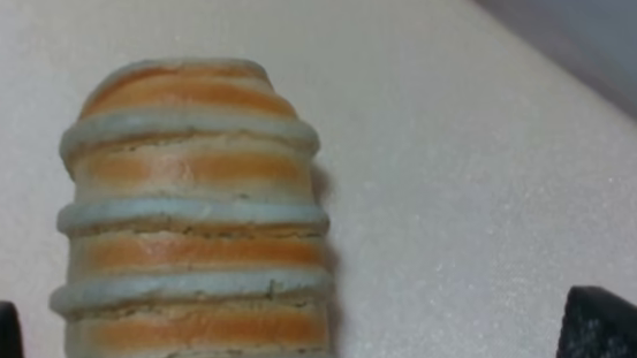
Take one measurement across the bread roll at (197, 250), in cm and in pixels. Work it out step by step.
Physical span: about 5.5 cm
Endpoints: (70, 250), (321, 250)
Span in pixels = 321 - 70 = 251 px
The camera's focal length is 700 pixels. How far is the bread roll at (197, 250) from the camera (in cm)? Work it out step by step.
Distance = focal length * physical span / span in pixels = 700 * 5.5 / 251 = 15.3 cm
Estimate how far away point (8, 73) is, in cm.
19.6
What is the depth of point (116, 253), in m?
0.15
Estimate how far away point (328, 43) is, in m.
0.21
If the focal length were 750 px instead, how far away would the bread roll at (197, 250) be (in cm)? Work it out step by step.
Distance = focal length * physical span / span in pixels = 750 * 5.5 / 251 = 16.4 cm
